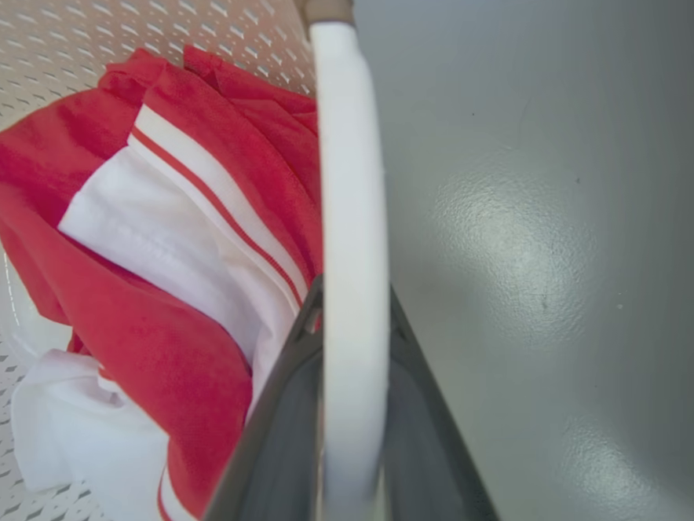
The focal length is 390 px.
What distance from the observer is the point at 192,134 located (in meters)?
0.16

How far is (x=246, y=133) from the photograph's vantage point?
17.1 cm

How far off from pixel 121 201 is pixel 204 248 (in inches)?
1.56

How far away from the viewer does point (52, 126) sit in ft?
0.55

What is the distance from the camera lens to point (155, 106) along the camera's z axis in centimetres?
15.8

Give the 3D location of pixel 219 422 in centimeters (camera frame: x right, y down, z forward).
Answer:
(-4.7, 5.9, 14.1)

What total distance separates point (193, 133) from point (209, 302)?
7.2cm

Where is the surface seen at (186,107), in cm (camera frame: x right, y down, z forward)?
(-6.9, -6.6, 16.3)

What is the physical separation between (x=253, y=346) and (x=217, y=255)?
1.67 inches

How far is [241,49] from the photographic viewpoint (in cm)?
16.8

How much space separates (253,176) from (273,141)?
0.92 inches

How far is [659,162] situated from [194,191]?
0.22 meters

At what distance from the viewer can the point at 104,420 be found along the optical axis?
0.16 metres

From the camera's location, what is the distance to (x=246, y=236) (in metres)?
0.17

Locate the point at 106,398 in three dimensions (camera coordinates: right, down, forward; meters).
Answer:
(-0.104, 0.060, 0.164)

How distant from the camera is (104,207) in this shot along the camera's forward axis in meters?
0.16

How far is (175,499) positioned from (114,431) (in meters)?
0.05

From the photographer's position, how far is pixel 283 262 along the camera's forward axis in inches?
6.63
